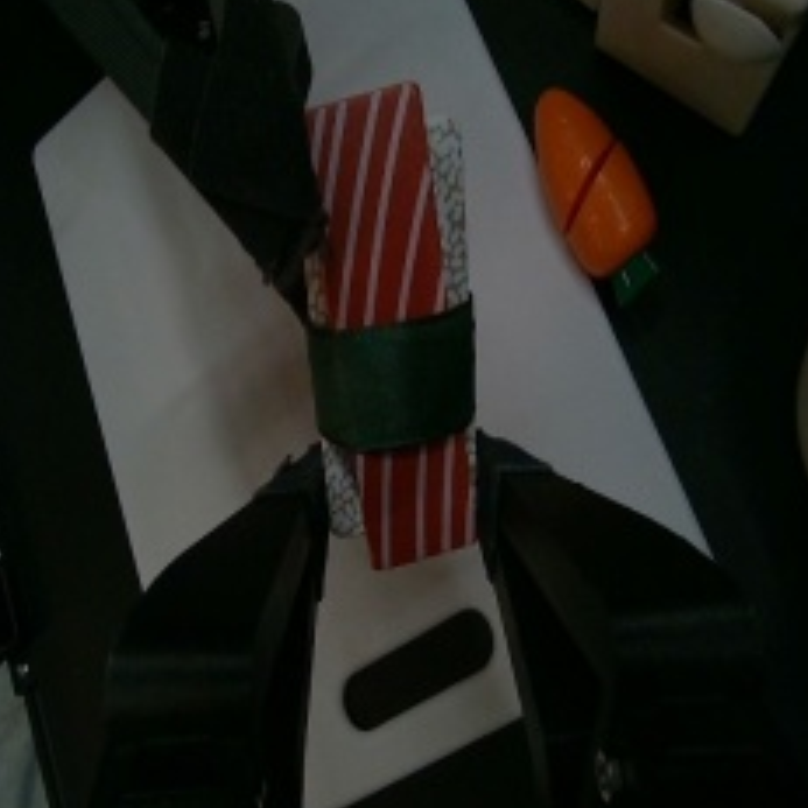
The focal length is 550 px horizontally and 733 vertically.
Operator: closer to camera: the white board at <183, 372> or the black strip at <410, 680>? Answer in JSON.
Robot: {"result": "black strip"}
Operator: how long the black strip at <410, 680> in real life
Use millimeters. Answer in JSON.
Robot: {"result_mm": 87}
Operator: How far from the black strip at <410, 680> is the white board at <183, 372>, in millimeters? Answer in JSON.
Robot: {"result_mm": 194}
